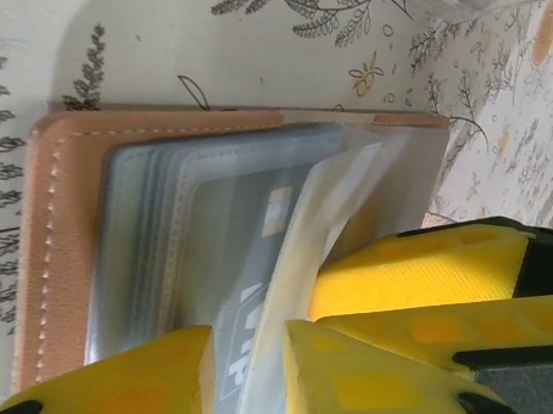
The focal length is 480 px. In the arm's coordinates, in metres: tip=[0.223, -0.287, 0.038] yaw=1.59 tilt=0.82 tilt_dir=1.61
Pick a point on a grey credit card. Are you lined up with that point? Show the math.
Grey credit card: at (255, 257)
Where the gripper would land if lowered vertically: (200, 313)
Error right in the picture ≈ 0.018 m
Error up in the picture ≈ 0.006 m
Picture right, in the arm's axes = (cos(yaw), sin(yaw)) = (cos(1.59), sin(1.59)) = (-0.019, 1.000)
Picture up, in the arm's axes = (-sin(yaw), cos(yaw)) = (-1.000, -0.019)
Move = error right × picture right + error up × picture up = 0.018 × (-0.019, 1.000) + 0.006 × (-1.000, -0.019) = (-0.006, 0.018) m
New position = tip + move = (0.223, -0.287) + (-0.006, 0.018) = (0.217, -0.269) m
Distance to move = √((-0.006)² + 0.018²) = 0.019 m
Lined up (within 0.02 m)? 0.019 < 0.02, so yes
